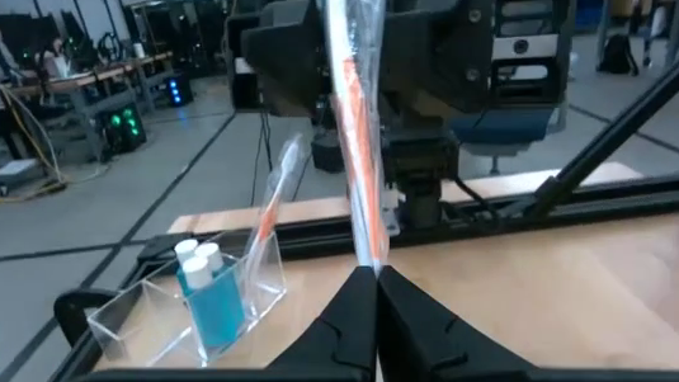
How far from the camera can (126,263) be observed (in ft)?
7.201

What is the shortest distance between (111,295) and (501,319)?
409 millimetres

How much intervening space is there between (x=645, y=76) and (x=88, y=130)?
17.902ft

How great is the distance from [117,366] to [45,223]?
10.084 feet

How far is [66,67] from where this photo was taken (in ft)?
12.324

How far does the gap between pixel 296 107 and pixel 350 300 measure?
5.83 inches

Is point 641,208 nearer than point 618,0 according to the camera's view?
Yes

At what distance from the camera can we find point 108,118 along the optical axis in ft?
13.581

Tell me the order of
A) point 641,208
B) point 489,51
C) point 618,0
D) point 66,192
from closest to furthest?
point 489,51 → point 641,208 → point 66,192 → point 618,0

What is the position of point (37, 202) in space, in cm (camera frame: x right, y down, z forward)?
(-243.7, 9.2, 323.5)

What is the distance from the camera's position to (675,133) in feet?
9.197

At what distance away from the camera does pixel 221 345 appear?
38.1cm

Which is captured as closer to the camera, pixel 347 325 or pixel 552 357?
pixel 347 325

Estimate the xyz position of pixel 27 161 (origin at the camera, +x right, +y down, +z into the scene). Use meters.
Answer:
(-2.859, -0.267, 3.683)

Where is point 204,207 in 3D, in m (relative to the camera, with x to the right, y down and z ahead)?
(-0.907, 0.113, 2.744)

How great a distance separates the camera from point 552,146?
2.808 metres

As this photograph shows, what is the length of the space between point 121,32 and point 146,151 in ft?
5.176

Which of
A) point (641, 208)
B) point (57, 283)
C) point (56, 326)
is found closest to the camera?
point (641, 208)

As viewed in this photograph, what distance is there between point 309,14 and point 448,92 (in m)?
0.078

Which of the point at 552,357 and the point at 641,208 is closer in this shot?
the point at 552,357

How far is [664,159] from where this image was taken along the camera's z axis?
2.455 m

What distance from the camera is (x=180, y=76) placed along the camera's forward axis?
5.321 m

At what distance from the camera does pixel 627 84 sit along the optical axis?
399.5 cm
